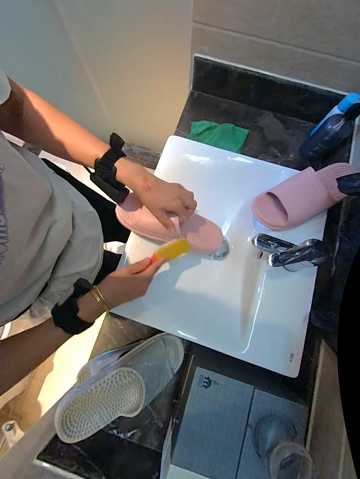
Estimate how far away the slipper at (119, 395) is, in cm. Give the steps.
Opposite edges: (55, 414), (183, 355)
Real span across the line of sight ≈ 29.6 cm
Apparent span = √((183 - 55)² + (414 - 355)²) = 141 px
Focal length ≈ 180 px
Depth = focal length · real span / apparent span = 180 · 29.6 / 141 = 37.8 cm
